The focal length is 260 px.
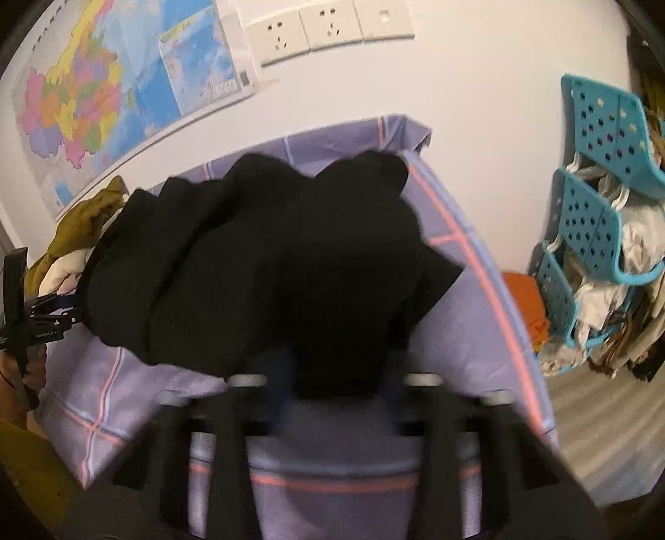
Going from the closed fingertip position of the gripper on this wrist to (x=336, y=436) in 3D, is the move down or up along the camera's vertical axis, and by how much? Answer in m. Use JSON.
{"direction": "down", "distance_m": 0.049}

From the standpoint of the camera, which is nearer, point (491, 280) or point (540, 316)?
point (491, 280)

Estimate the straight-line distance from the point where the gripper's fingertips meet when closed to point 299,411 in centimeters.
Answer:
4.6

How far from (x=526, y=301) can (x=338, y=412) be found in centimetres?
72.6

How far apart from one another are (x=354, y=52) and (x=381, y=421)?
0.49m

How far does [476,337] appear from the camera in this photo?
134 millimetres

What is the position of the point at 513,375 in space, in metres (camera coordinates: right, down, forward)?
(0.100, 0.057, 0.108)

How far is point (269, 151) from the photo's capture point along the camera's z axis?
1.410ft

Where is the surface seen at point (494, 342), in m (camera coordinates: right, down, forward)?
(0.096, 0.042, 0.127)

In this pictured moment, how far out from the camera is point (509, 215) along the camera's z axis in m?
0.51

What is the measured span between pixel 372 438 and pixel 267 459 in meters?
0.06

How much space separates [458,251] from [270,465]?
0.20 m

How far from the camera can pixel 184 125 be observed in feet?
1.31

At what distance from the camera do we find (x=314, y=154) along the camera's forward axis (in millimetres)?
427

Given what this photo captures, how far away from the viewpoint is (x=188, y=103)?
0.37 metres

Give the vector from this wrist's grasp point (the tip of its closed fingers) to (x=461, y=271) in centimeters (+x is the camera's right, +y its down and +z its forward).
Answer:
(8.6, -3.7, 3.0)

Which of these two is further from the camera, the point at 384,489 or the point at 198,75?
the point at 198,75

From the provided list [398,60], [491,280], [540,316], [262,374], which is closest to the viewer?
[262,374]

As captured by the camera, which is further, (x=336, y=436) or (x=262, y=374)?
(x=336, y=436)

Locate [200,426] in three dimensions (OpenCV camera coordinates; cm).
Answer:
(-4.1, 4.8, 6.1)

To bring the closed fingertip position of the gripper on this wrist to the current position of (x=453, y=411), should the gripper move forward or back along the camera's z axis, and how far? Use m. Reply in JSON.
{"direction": "back", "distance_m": 0.068}

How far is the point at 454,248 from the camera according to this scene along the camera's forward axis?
19.2 centimetres

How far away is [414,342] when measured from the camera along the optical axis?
14.6 centimetres

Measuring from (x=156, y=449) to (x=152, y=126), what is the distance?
604mm

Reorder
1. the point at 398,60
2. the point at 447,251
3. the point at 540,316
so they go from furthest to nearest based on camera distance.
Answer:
the point at 540,316 > the point at 398,60 > the point at 447,251

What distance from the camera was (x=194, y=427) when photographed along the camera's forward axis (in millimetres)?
61

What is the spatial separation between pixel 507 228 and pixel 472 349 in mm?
564
